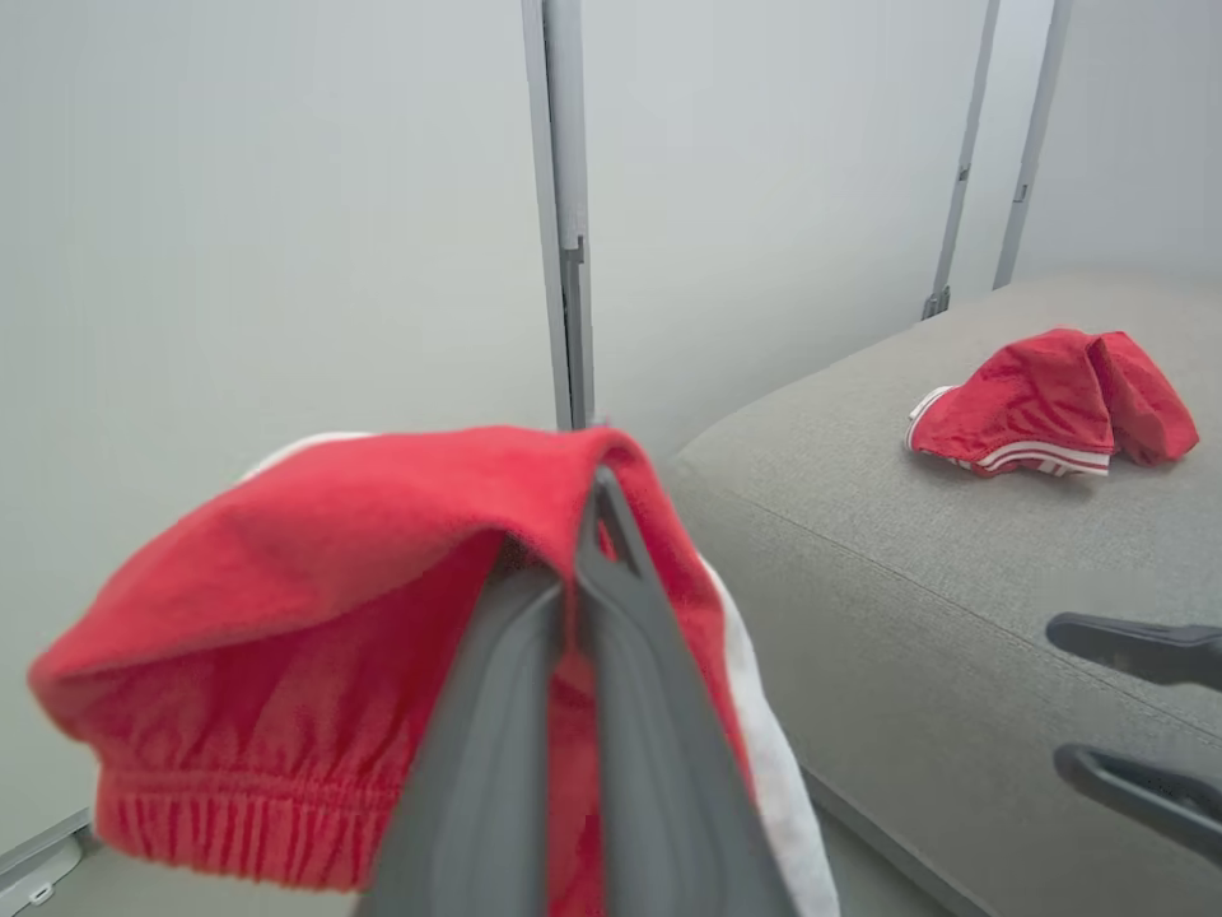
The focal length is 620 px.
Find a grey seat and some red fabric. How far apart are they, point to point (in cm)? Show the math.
Grey seat: at (899, 564), depth ≈ 45.5 cm
Red fabric: at (1069, 399), depth ≈ 44.5 cm
Difference across the image ≈ 17.4 cm
Depth difference = 45.5 - 44.5 = 1.0 cm
Straight-line distance = sqrt(difference across the image^2 + depth difference^2) = sqrt(17.4^2 + 1.0^2) = 17.4 cm
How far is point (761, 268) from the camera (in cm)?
104.4
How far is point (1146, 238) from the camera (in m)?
1.144
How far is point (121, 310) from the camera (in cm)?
50.1
